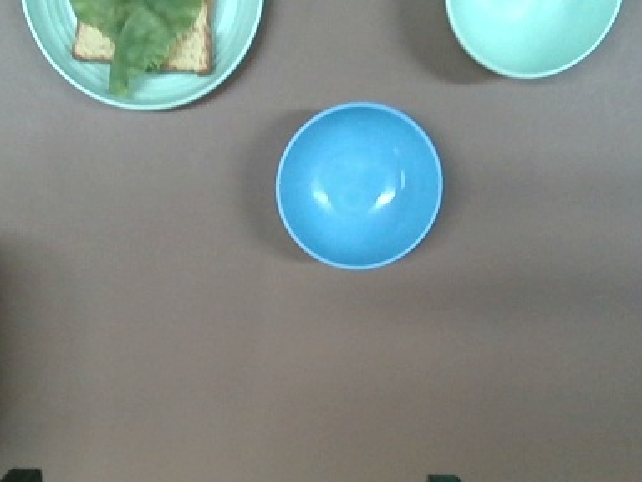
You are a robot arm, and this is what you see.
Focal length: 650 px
the spot at pixel (15, 201) depth (from camera) (cm):
57.5
camera depth of the spot at pixel (335, 461) (cm):
64.1
the spot at pixel (10, 74) distance from viewpoint (cm):
55.3
